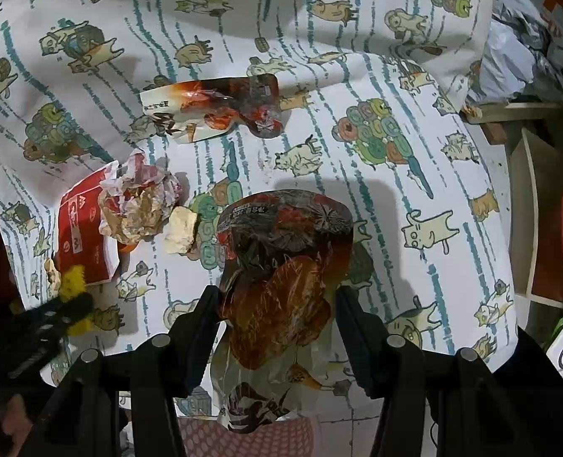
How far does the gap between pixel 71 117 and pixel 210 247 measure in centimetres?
17.4

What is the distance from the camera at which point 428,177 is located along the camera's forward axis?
192mm

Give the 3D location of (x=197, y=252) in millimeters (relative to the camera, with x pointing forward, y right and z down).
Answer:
(201, -68, 20)

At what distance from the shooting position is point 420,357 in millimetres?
65

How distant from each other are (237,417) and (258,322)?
4.6 cm

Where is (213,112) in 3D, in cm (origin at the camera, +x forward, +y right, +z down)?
(19.6, -5.7, -9.8)

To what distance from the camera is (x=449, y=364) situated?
0.209 feet

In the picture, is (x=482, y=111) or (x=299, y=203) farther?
(x=482, y=111)

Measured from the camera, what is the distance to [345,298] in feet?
0.340

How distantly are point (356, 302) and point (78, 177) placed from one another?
300 mm

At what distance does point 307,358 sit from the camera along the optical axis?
103mm

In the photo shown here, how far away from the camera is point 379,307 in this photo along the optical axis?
0.560 feet

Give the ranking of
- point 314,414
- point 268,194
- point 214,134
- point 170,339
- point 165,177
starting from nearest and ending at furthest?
point 170,339, point 268,194, point 314,414, point 165,177, point 214,134

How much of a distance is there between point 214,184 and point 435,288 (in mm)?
201

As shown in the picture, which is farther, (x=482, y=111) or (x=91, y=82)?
(x=482, y=111)

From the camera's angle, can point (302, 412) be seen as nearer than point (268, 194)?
No

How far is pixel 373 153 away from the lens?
205mm

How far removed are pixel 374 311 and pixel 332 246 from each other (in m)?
0.086

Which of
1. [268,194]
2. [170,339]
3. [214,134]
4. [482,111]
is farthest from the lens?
[482,111]

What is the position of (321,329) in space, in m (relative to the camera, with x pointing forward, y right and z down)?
(0.107, 0.018, 0.045)

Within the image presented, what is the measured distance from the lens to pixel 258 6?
15.6 centimetres

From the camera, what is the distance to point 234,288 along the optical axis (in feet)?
0.350

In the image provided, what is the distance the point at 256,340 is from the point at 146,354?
0.045m
